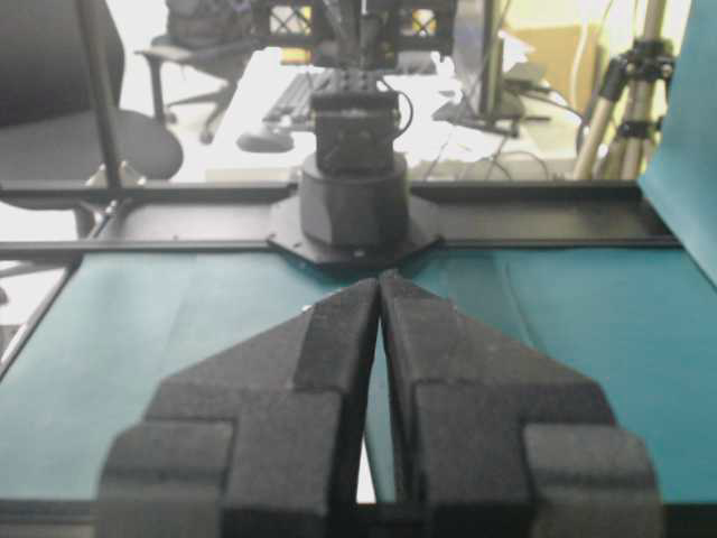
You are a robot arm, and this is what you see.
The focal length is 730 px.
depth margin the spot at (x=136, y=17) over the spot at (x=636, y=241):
1330 mm
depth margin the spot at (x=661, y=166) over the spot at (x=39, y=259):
128 mm
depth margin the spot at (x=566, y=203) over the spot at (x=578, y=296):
227 mm
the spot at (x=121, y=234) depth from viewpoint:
901 mm
